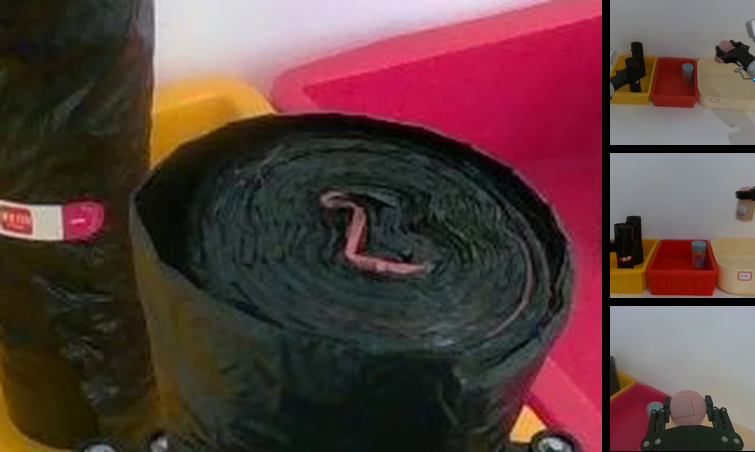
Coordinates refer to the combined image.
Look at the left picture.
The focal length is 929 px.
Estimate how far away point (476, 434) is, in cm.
10.4
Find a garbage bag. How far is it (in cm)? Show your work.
Position in the image: (339, 309)
Endpoints: (154, 341), (553, 341)
Size in pixels = 553 - 154 = 399 px
True size ≈ 4.6 cm
Depth = focal length * true size / size in pixels = 929 * 4.6 / 399 = 10.7 cm
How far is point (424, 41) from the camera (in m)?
0.34
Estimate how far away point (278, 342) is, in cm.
9.4
